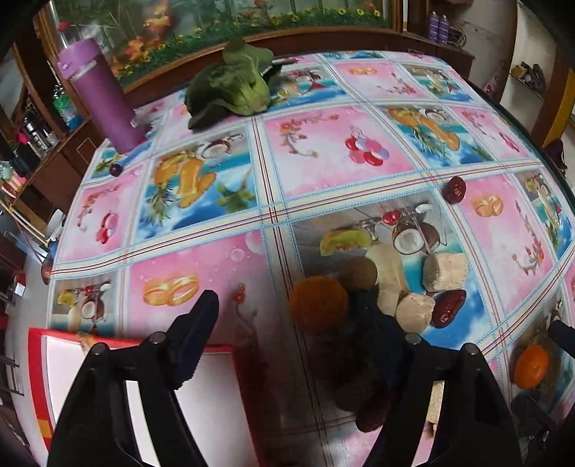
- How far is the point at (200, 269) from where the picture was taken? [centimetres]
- About 15.2 cm.
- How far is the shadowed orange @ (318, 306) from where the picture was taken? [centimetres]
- About 10.7 cm.
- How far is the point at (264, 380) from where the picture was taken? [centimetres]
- About 11.1 cm.
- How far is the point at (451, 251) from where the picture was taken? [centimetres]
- About 13.3 cm.
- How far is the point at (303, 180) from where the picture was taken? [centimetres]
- About 18.2 cm.
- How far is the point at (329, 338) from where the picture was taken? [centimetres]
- About 11.8 cm.
